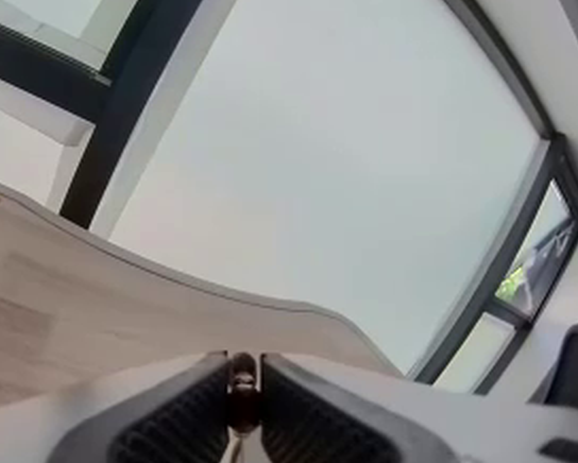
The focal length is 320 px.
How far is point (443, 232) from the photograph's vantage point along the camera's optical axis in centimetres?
126.7

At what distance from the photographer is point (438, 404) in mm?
67

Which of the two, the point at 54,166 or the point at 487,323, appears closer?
the point at 54,166

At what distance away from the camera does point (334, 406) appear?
70mm

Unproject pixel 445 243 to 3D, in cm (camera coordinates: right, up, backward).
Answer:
(64.6, -5.6, -129.6)

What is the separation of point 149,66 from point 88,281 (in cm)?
48.5

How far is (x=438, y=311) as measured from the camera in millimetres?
1456

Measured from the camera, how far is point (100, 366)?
0.687 ft

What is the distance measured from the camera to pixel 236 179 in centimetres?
83.8

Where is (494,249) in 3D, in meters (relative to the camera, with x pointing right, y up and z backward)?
(0.997, -0.102, -1.469)

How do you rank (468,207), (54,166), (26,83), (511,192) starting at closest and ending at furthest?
(26,83) < (54,166) < (468,207) < (511,192)

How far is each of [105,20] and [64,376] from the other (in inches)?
29.36

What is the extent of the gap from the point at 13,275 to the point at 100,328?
0.09 metres

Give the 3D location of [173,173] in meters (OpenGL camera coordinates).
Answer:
(-0.291, 0.146, -0.762)

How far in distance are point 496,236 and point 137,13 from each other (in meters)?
1.69

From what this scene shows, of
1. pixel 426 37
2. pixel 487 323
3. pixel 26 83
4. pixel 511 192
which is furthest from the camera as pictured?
pixel 487 323

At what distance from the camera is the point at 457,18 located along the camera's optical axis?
3.126ft

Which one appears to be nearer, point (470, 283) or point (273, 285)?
point (273, 285)

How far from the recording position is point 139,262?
0.39 metres

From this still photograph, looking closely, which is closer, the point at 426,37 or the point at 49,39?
the point at 49,39

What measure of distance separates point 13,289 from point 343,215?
2.996ft

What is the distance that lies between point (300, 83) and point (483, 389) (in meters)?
2.27

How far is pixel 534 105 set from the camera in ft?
3.98
